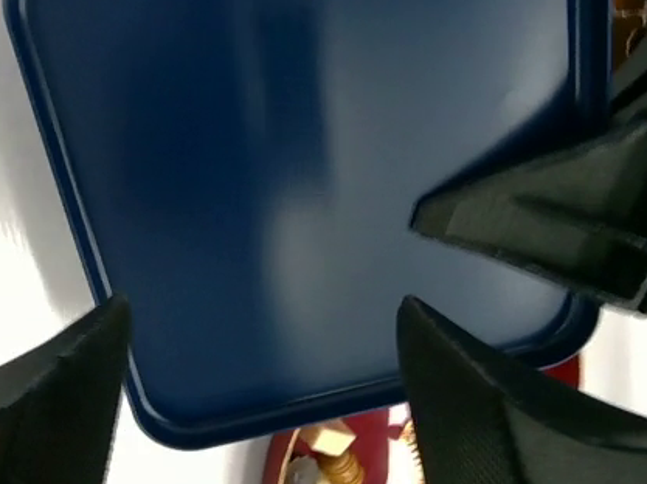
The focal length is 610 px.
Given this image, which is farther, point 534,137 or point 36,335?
point 36,335

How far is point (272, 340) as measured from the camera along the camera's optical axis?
24.0 centimetres

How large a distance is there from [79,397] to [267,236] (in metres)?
0.126

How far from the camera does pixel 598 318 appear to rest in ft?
0.854

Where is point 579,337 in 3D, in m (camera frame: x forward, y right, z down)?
(0.263, 0.106, 0.040)

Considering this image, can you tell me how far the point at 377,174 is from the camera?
226 mm

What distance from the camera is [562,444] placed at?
70mm

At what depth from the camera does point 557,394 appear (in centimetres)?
9.1

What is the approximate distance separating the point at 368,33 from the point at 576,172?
87 millimetres

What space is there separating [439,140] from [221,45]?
0.085m

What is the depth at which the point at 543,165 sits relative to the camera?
221 mm

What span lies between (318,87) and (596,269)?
120 mm

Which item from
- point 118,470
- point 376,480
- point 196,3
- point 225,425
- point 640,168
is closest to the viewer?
point 196,3

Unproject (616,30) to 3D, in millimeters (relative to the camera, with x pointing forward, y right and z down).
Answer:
(421, 196, -143)

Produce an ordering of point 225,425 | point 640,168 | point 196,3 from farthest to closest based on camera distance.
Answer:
point 225,425, point 640,168, point 196,3

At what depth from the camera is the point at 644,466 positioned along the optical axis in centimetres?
5.5

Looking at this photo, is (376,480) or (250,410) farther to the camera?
(376,480)

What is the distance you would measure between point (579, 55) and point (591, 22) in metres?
0.011

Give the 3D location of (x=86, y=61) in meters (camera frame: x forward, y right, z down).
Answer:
(0.191, -0.077, -0.059)

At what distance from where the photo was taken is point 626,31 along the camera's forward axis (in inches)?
16.64

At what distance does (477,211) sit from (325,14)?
0.090m

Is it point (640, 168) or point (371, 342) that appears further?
point (371, 342)

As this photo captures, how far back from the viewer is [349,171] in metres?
0.223
